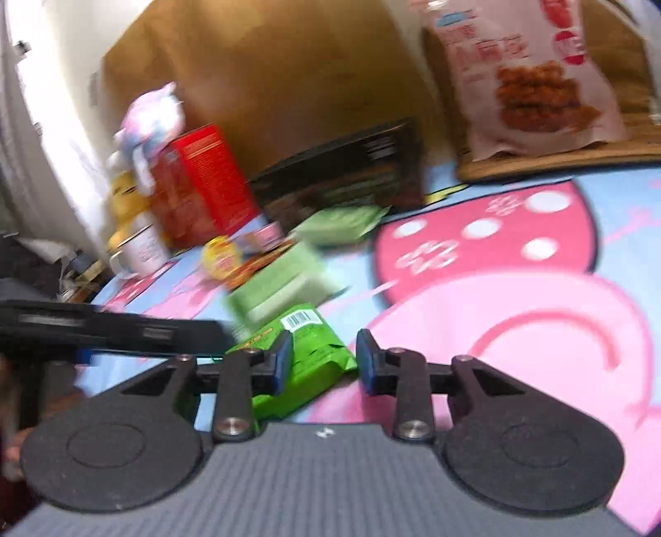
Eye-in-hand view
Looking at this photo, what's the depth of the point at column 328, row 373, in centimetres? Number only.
13.0

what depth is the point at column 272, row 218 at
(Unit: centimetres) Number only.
35.9

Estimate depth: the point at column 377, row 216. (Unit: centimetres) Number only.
27.9

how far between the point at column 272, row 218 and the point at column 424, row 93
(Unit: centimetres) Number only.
27.4

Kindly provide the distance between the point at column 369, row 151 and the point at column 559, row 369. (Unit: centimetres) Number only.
23.7

